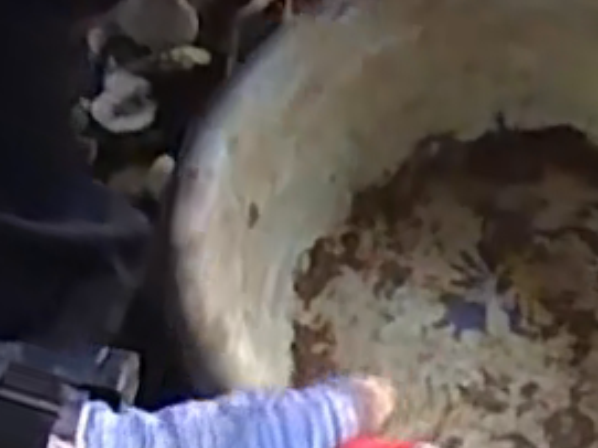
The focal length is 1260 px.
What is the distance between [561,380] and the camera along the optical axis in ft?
2.12

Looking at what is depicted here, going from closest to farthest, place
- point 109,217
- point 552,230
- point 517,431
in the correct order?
point 109,217 < point 517,431 < point 552,230

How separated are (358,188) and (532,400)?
0.547ft

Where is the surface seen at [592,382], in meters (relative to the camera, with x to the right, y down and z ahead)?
(0.152, 0.083, 0.642)

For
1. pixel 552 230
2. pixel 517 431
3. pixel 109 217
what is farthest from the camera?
pixel 552 230

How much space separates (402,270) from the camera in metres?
0.70

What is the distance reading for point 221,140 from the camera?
61.0 centimetres

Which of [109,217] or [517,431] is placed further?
[517,431]

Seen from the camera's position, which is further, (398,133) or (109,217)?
(398,133)

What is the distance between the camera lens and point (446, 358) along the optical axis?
0.66 m

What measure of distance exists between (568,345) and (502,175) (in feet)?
0.39

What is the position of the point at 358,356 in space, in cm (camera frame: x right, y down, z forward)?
(3.2, 7.0, 67.0)

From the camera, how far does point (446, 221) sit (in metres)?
0.71

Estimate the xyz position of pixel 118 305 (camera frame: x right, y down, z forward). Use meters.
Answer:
(-0.072, 0.033, 0.534)

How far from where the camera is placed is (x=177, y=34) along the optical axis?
75.7 cm

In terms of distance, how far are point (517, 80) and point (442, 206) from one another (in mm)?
84

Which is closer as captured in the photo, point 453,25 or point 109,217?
point 109,217

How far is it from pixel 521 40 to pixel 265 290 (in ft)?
0.65

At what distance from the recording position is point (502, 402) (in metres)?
0.64

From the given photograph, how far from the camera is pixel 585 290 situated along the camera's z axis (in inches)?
26.66

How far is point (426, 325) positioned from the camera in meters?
0.68

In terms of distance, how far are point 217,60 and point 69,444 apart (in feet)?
1.21

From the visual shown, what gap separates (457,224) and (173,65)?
189 mm
